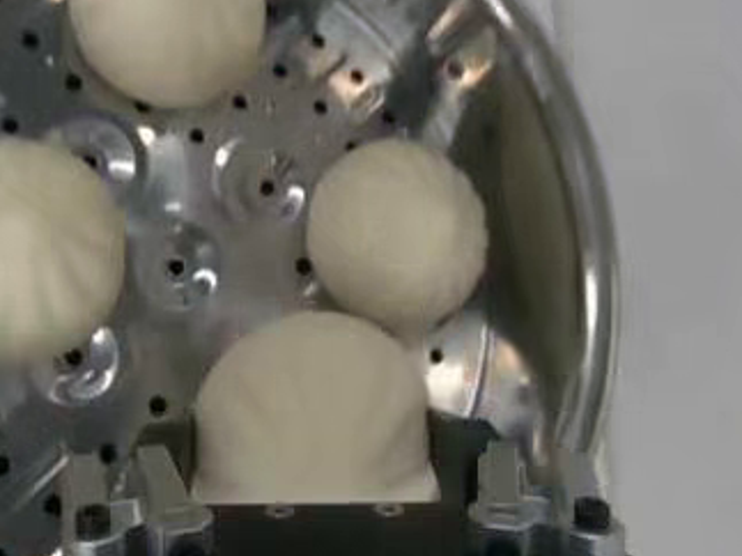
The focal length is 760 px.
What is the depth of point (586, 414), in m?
0.27
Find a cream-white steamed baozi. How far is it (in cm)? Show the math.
Pixel: (12, 233)
Edges: (3, 364), (16, 142)
Size in pixels = √((16 − 3)² + (364 − 142)²) = 222 px
Physical size ≈ 7.1 cm
Depth = focal length × physical size ÷ size in pixels = 760 × 7.1 ÷ 222 = 24.3 cm
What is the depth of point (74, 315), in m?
0.24
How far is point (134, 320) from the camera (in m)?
0.28
